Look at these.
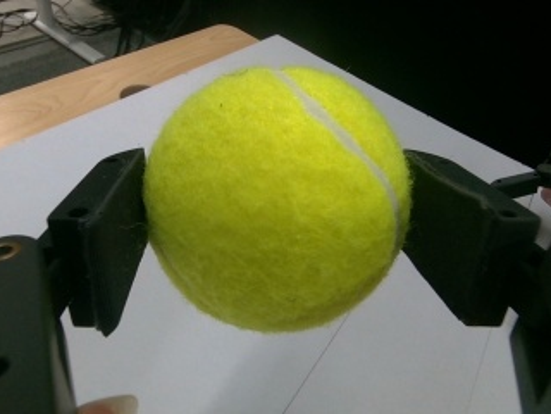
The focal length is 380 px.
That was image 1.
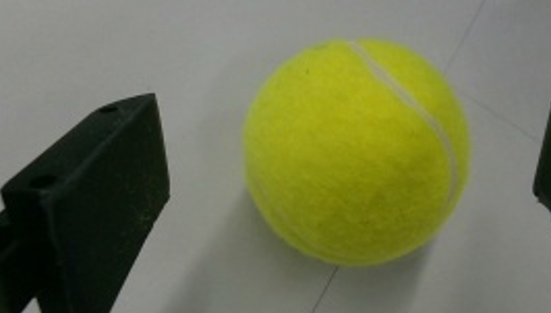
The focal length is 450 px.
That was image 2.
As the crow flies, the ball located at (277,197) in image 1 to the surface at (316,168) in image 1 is 8 mm.
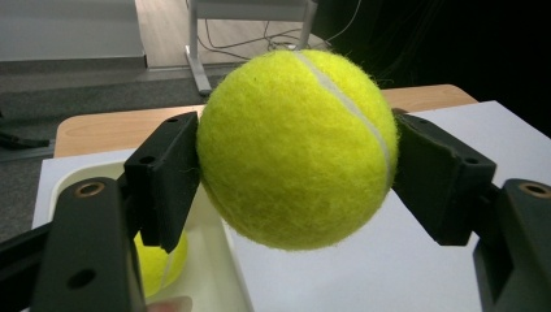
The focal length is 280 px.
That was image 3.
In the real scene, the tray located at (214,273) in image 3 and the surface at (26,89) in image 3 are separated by 1675 mm, point to point.
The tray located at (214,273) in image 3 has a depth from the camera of 246 mm.
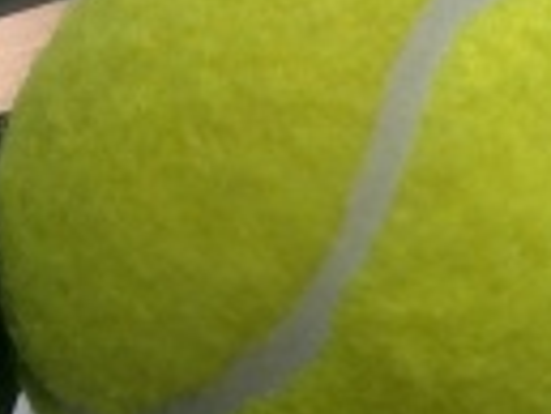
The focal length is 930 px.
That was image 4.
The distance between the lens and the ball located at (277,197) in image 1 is 62 mm.
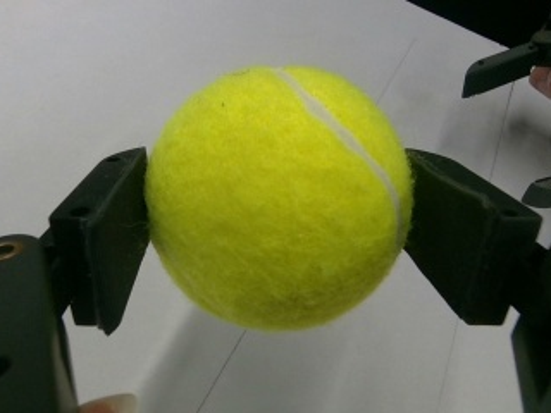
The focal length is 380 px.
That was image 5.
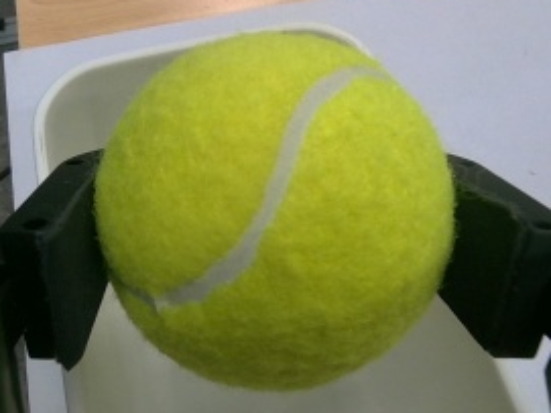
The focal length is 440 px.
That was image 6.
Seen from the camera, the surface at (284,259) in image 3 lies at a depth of 271 mm.
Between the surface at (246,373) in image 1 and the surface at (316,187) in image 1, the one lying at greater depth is the surface at (246,373) in image 1.
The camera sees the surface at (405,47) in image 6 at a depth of 264 mm.
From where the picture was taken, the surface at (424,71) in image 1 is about 891 mm away.
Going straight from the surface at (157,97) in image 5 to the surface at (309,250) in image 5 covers 198 mm.
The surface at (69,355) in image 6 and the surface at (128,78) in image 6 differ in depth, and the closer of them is the surface at (69,355) in image 6.
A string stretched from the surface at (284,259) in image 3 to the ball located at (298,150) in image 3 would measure 231 mm.
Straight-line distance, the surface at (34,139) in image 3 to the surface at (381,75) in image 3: 1716 mm.
